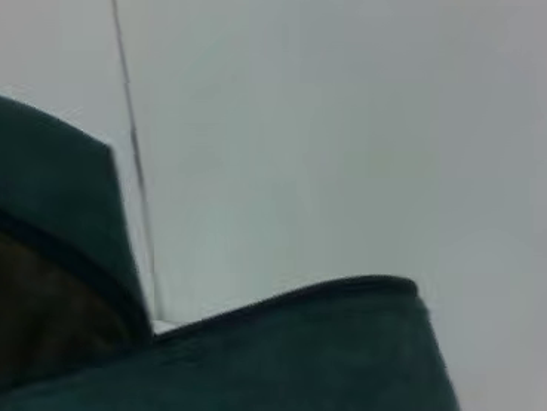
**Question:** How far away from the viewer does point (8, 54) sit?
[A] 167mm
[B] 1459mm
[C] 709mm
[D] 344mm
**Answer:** [C]

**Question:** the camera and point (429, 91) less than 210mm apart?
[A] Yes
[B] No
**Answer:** [B]

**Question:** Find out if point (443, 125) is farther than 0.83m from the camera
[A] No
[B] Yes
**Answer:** [A]

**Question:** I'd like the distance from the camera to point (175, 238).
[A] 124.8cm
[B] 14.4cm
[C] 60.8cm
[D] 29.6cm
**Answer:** [C]

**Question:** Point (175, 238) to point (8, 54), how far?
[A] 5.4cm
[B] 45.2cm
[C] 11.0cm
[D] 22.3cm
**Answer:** [D]

